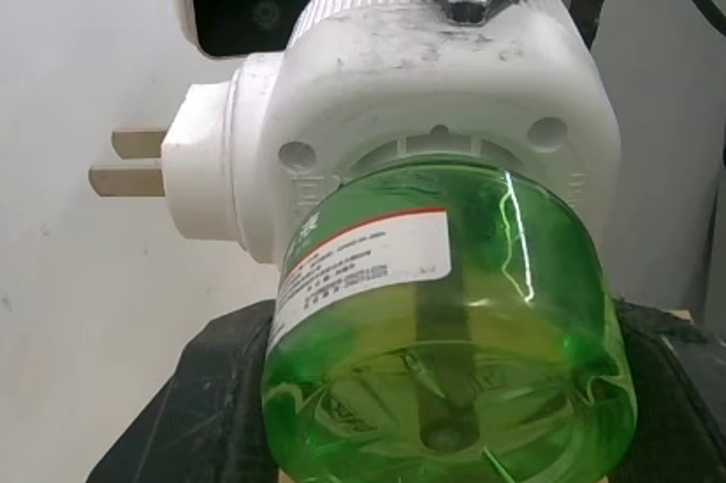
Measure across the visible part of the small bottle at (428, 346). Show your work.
Real span ~ 3.8 cm
Endpoints: (262, 385), (610, 305)
Span in the image = sqrt((610 - 262)**2 + (385 - 305)**2) = 357 px
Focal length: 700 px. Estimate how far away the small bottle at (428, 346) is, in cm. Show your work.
Distance = focal length * real span / span in the image = 700 * 3.8 / 357 = 7.5 cm
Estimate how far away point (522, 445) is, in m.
0.08
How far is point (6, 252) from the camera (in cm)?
27.0
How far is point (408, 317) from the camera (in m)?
0.07
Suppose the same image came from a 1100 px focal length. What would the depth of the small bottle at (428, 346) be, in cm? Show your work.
Distance = focal length * real span / span in the image = 1100 * 3.8 / 357 = 11.7 cm
